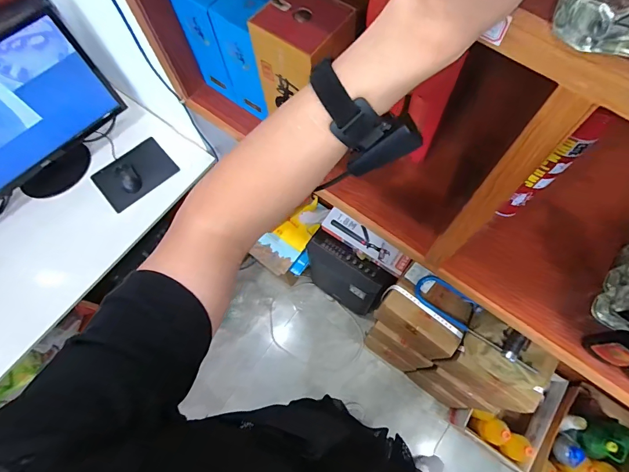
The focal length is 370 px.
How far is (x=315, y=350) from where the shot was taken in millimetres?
1812

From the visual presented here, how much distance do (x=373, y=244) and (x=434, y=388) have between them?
0.63 m

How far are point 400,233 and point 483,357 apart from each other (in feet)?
1.41

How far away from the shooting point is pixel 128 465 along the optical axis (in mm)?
219

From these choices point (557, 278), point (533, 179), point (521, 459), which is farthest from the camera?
point (521, 459)

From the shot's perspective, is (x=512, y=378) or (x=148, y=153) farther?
(x=148, y=153)

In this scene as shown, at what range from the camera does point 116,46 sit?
1.00 meters

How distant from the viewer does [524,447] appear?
1.27m

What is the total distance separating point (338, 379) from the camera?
65.57 inches

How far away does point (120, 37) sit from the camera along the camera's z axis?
1.01 metres

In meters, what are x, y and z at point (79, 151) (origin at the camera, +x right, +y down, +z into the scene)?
(-0.713, -0.259, 1.202)

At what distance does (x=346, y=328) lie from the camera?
1.68 m

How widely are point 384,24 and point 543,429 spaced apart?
1.56 metres

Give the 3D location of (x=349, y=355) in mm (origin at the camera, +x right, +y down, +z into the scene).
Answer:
(163, 539, 1680)

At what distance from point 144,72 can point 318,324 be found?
1.25m

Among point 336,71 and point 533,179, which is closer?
point 336,71

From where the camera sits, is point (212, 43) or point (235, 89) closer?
point (212, 43)

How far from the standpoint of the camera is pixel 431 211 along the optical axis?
2.444 feet

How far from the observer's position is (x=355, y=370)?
163.0 cm

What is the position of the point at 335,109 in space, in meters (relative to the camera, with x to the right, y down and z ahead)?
(0.017, -0.098, 0.291)

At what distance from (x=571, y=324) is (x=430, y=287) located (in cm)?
39.4

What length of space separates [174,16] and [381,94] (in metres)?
0.64

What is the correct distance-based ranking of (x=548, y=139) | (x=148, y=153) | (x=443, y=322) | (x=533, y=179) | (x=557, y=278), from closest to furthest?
(x=548, y=139) → (x=533, y=179) → (x=557, y=278) → (x=443, y=322) → (x=148, y=153)
